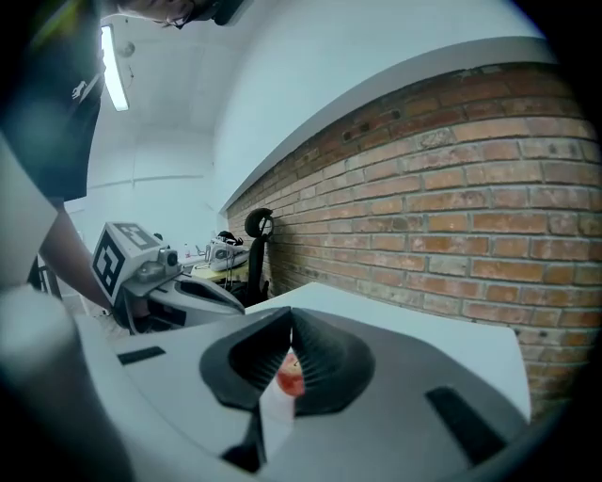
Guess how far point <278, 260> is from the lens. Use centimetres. 98 centimetres
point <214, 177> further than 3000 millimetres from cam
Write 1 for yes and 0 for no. 0
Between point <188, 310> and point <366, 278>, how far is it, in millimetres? 521 millimetres
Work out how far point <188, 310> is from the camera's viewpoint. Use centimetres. 12 centimetres
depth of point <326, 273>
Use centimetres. 64 centimetres
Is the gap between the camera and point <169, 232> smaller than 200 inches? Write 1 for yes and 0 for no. 1
